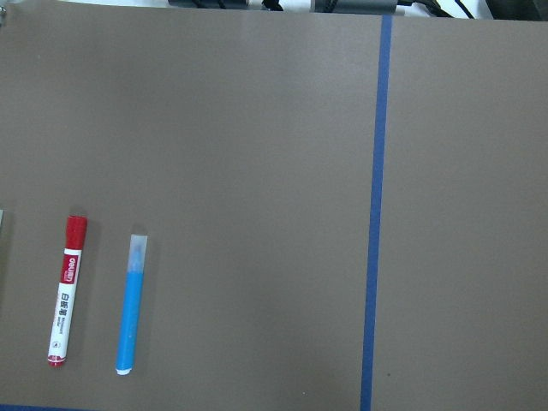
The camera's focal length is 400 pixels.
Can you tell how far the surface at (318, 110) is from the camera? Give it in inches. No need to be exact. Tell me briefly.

The camera sees the surface at (318, 110) at a depth of 15 inches.

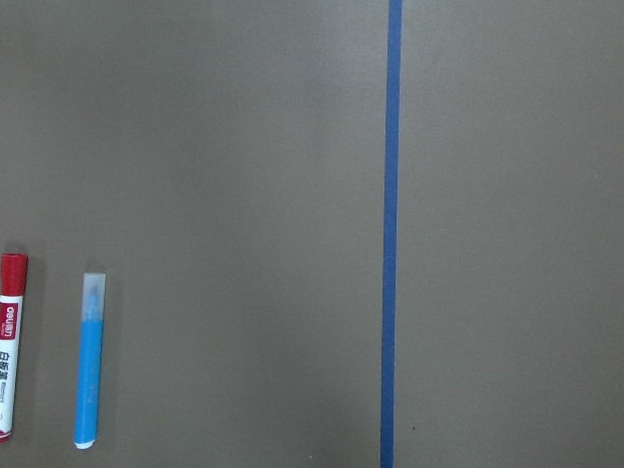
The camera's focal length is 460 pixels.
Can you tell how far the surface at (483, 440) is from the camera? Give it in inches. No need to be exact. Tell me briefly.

The camera sees the surface at (483, 440) at a depth of 14 inches.

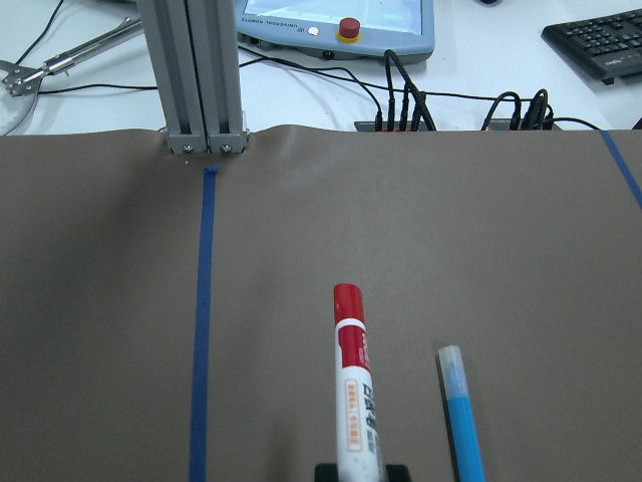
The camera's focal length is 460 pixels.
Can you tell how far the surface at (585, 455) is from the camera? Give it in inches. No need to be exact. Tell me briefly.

The camera sees the surface at (585, 455) at a depth of 12 inches.

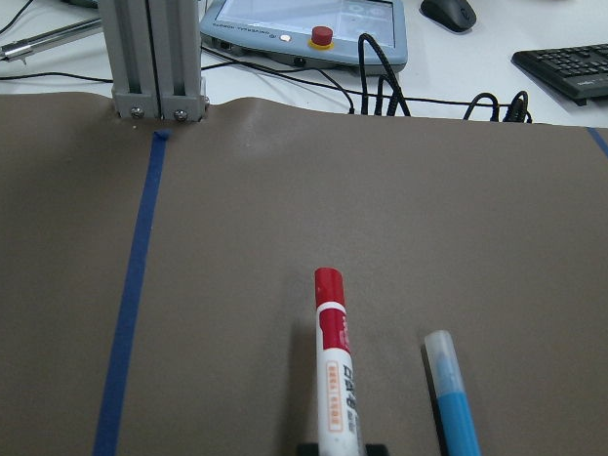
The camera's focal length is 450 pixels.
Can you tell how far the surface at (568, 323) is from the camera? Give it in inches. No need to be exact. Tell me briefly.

The camera sees the surface at (568, 323) at a depth of 11 inches.

